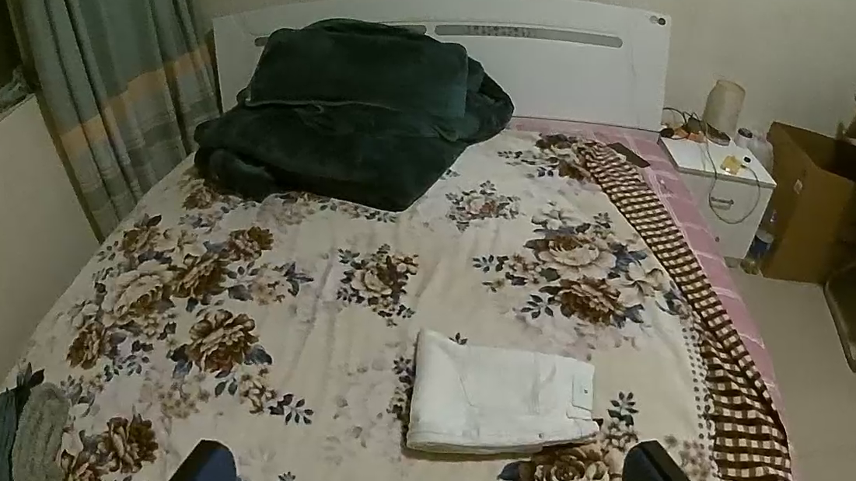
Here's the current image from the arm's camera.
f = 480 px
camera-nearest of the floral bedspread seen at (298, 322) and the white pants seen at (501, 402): white pants
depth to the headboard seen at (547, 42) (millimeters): 1497
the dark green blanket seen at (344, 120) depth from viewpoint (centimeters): 126.6
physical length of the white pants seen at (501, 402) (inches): 12.1
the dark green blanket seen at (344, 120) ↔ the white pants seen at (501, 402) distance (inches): 36.2
